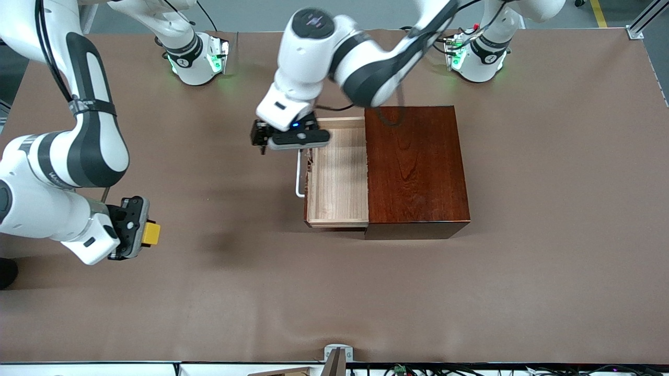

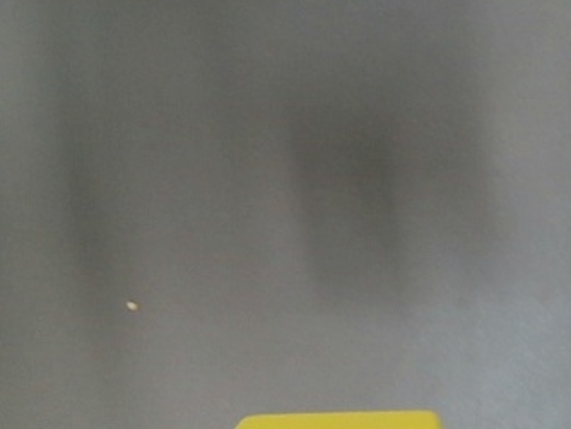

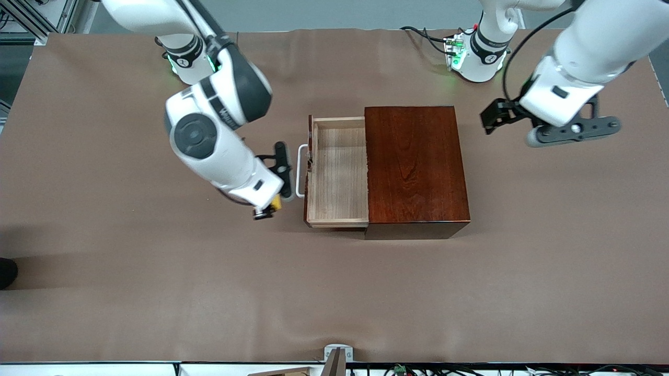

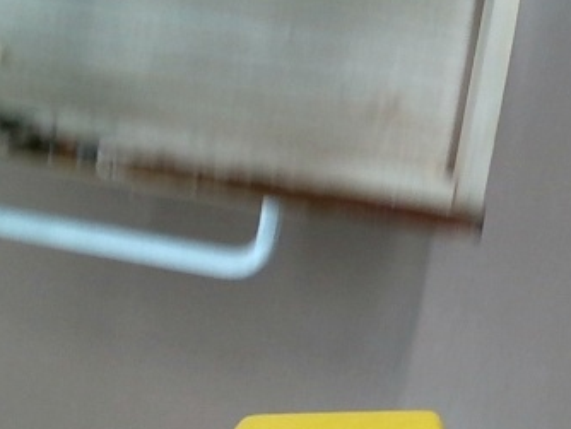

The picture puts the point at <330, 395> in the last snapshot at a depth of 40.6 cm.
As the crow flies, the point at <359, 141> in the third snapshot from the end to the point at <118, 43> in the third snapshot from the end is 15.7 cm.
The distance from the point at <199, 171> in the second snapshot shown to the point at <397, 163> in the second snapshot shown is 11.8 cm.
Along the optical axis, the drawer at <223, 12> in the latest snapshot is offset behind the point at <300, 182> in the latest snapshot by 5.7 cm.
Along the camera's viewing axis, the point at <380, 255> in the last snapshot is 40.5 cm out.
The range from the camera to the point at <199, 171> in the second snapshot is 40.5 cm.
